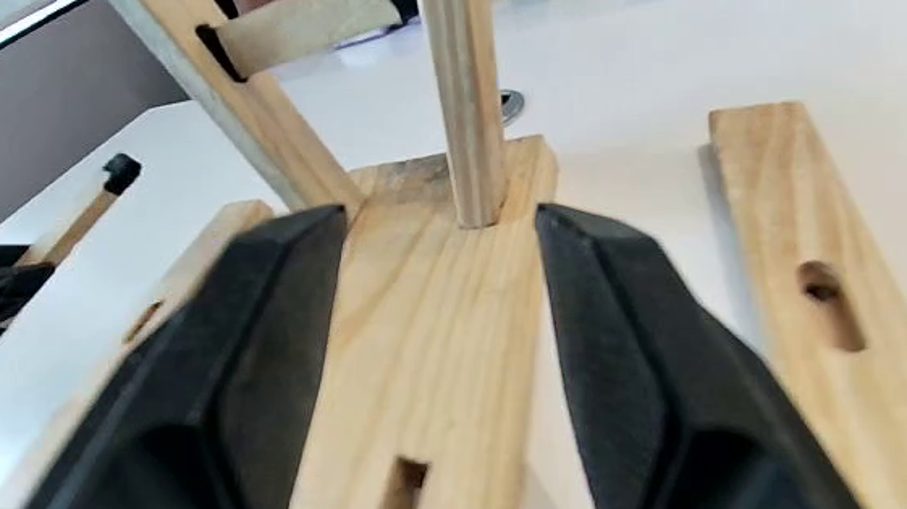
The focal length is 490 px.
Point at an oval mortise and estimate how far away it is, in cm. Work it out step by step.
Pixel: (818, 280)
Edges: (809, 262), (854, 352)
Size in pixels = √((854 - 809)² + (352 - 262)²) = 101 px
Actual size ≈ 3.0 cm
Depth = focal length × actual size / size in pixels = 490 × 3.0 / 101 = 14.6 cm
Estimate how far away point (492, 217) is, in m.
0.219
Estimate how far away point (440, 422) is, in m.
0.163
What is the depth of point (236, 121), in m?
0.230
